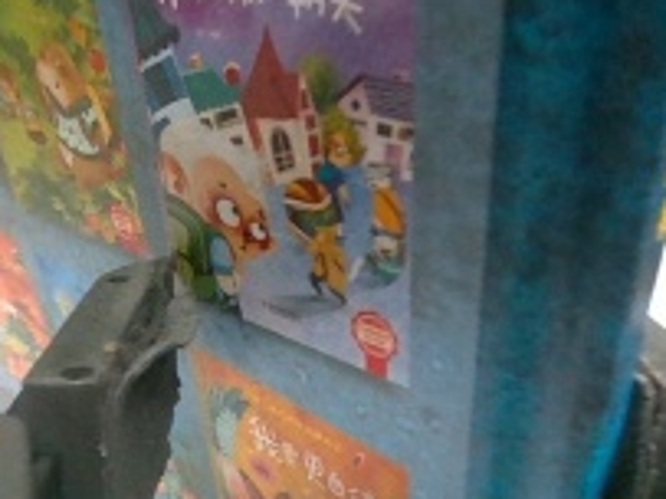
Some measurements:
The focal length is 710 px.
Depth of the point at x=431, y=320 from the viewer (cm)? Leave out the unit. 7.0
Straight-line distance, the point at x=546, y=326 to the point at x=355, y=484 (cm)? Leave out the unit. 4.0
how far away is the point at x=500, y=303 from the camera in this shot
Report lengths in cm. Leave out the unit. 6.4
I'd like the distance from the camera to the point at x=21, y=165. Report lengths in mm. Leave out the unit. 139
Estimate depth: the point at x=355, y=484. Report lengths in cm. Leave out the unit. 9.1
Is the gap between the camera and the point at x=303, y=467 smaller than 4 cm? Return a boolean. false
